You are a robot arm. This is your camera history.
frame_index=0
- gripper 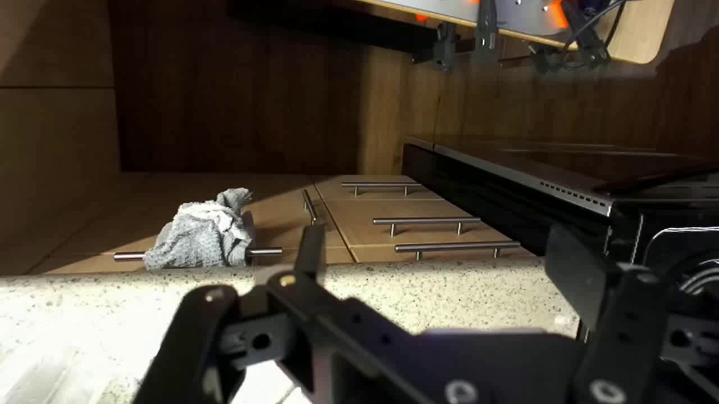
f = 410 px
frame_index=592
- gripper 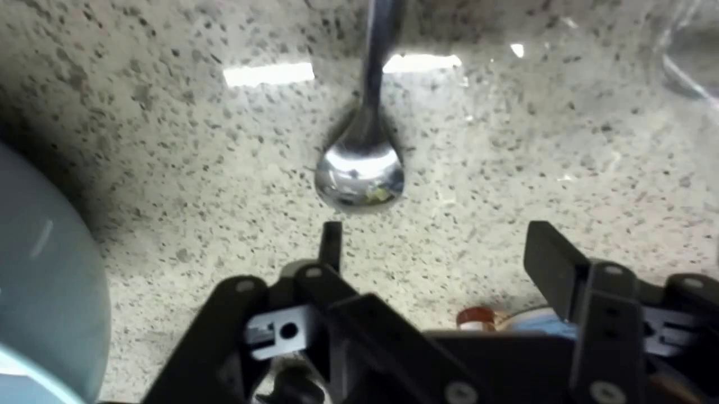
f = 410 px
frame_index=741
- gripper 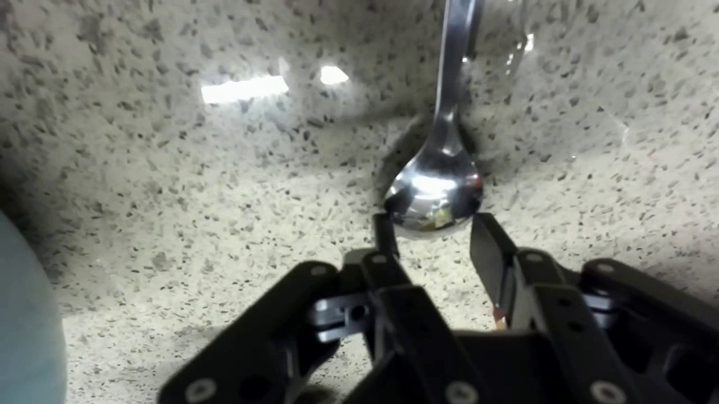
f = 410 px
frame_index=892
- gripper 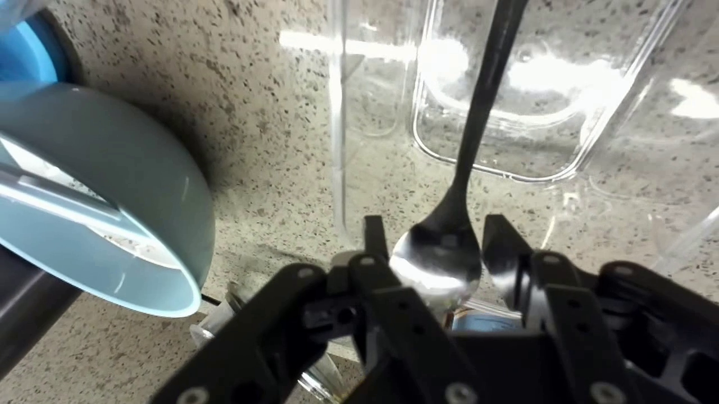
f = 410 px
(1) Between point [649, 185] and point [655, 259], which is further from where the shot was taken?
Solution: point [655, 259]
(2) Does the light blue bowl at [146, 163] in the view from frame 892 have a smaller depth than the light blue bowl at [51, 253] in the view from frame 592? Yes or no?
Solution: no
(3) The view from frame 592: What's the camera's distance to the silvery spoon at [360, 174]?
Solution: 18.8 cm
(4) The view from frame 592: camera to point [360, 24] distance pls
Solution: 14.2 cm
